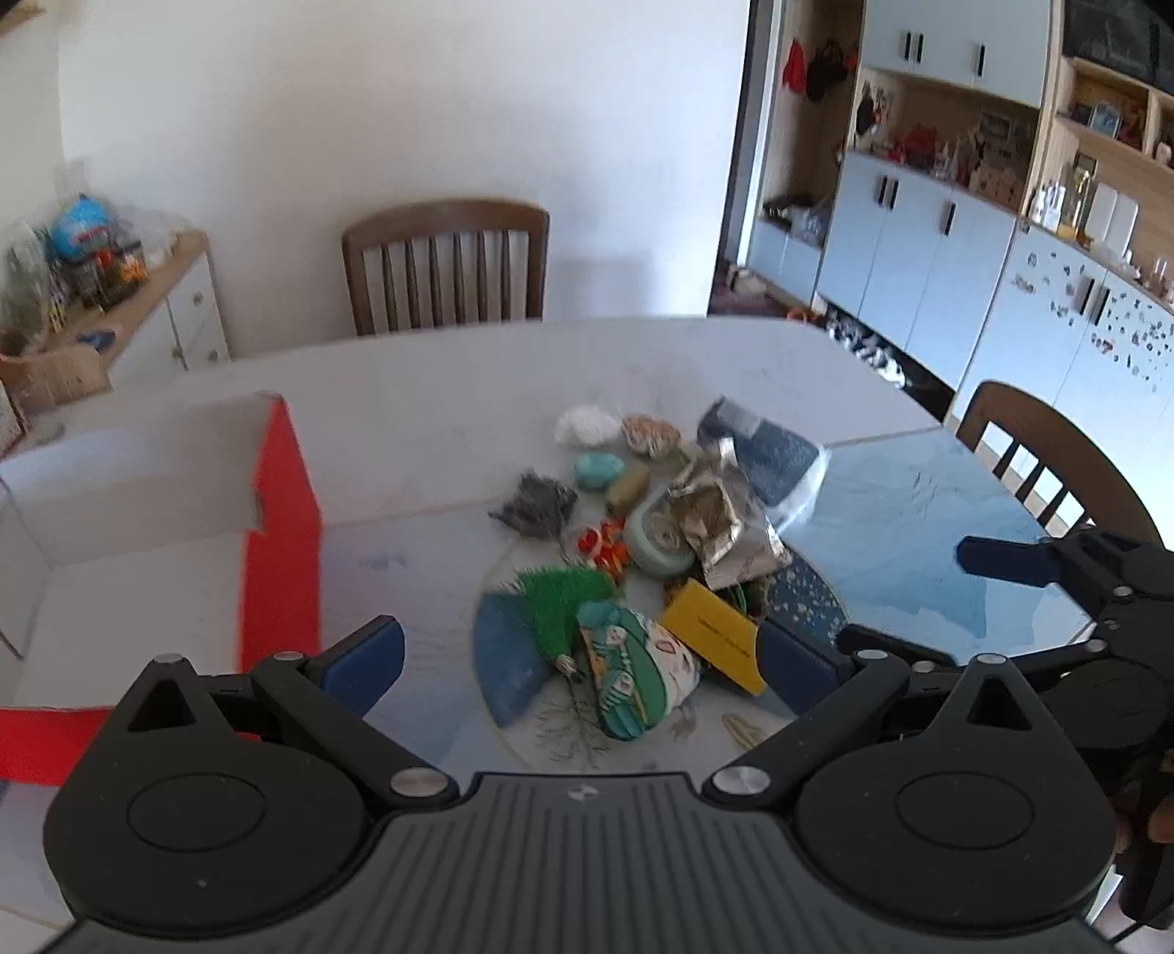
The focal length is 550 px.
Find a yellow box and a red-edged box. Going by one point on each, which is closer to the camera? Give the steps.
Yellow box: pixel (698, 617), depth ≈ 29.1 cm
Red-edged box: pixel (169, 534), depth ≈ 33.6 cm
Depths: 29.1 < 33.6
Closer to the camera: yellow box
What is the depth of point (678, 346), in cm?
62.5
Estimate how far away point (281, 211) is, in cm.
96.1
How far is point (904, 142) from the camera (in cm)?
194.9
